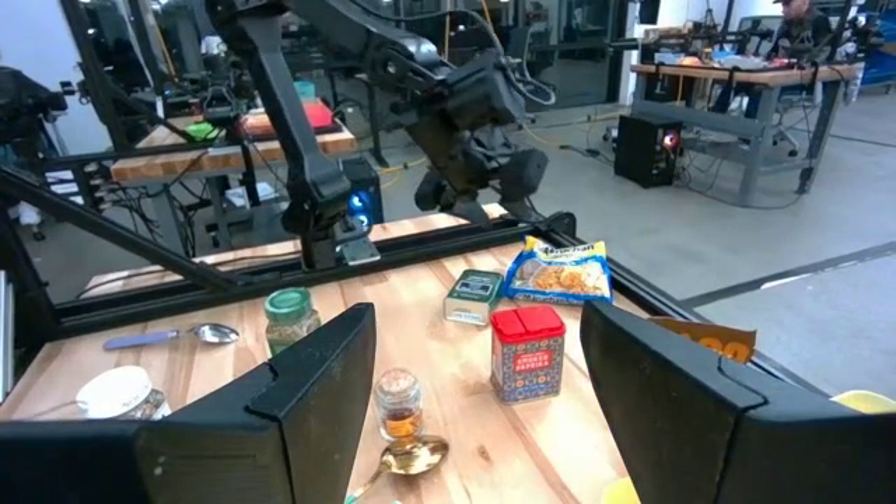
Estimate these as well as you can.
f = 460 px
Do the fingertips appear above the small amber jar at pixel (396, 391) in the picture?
Yes.
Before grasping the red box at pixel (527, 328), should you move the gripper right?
yes
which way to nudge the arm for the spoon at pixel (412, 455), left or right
Confirmed: left.
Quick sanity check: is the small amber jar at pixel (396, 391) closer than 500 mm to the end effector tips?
yes
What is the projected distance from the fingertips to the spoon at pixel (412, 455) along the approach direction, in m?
0.199 m forward.
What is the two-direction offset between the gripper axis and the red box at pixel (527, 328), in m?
Move 0.064 m right and 0.161 m down.
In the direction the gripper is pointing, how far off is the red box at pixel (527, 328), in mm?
Something like 272 mm.
